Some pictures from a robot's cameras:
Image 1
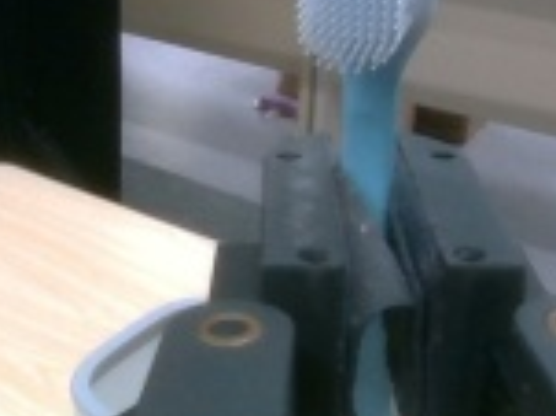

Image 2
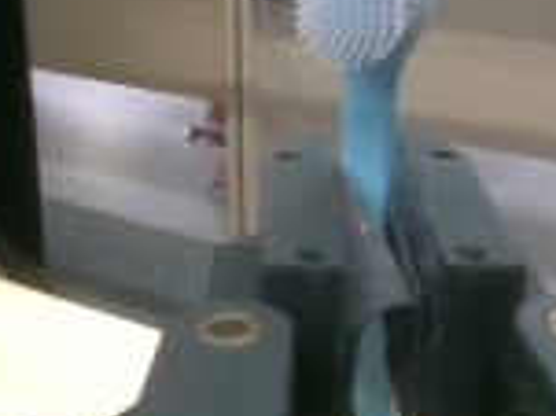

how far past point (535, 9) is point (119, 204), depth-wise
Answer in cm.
around 70 cm
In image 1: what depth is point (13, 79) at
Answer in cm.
around 148 cm
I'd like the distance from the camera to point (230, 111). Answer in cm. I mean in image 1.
around 242 cm
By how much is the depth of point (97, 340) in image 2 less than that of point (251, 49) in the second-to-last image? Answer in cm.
129 cm
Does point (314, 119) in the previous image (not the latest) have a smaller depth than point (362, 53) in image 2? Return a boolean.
false
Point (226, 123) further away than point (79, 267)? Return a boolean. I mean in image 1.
true
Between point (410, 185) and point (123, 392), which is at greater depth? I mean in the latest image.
point (123, 392)
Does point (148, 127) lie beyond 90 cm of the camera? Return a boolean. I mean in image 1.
true
